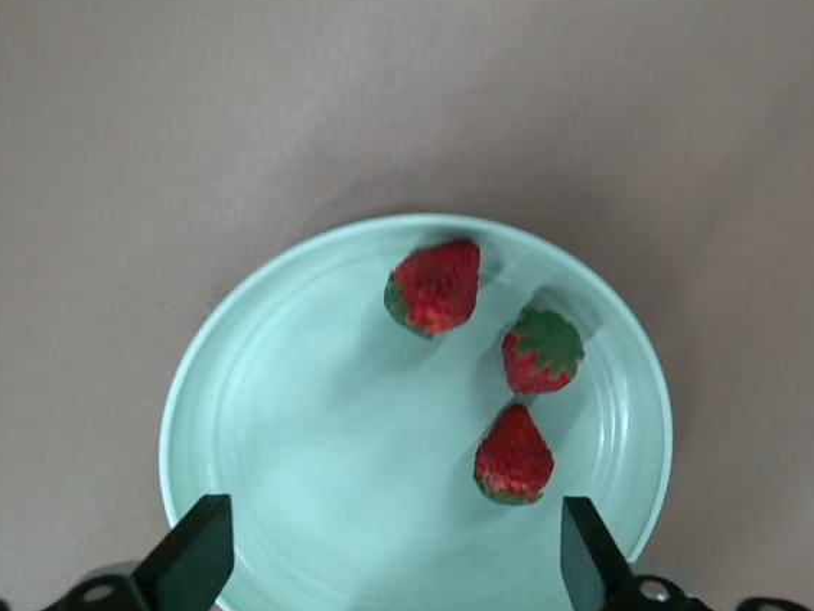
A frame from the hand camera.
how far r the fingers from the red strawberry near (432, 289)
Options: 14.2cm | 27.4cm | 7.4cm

7.4cm

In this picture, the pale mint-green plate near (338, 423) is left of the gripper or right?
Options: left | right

left

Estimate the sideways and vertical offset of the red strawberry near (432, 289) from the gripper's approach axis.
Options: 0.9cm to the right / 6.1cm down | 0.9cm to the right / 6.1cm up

0.9cm to the right / 6.1cm up

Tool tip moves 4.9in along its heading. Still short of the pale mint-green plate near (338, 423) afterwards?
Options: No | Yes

No

